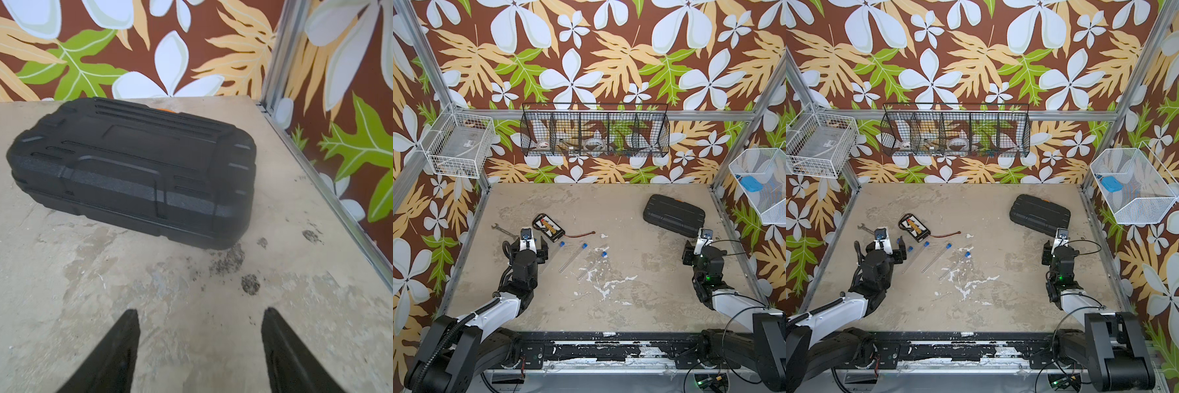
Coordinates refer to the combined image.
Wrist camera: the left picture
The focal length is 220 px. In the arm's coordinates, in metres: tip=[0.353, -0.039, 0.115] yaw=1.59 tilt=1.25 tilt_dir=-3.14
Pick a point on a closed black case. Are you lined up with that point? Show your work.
Closed black case: pixel (131, 170)
Spot straight below the gripper: (192, 369)
Error right in the image ≈ -0.063 m
Error up in the image ≈ 0.125 m
Image right, in the arm's axes = (cos(yaw), sin(yaw)) = (cos(1.59), sin(1.59)) = (-0.019, 1.000)
Image up, in the arm's axes = (-sin(yaw), cos(yaw)) = (-1.000, -0.019)
Move = error right · image right + error up · image up = -0.063 · (-0.019, 1.000) + 0.125 · (-1.000, -0.019) = (-0.124, -0.065) m
Target = tip + move = (0.353, -0.039) + (-0.124, -0.065) = (0.229, -0.104) m
Length of the move = √((-0.124)² + (-0.065)²) = 0.140 m
Lined up (within 0.02 m)? 0.140 ≥ 0.02, so no
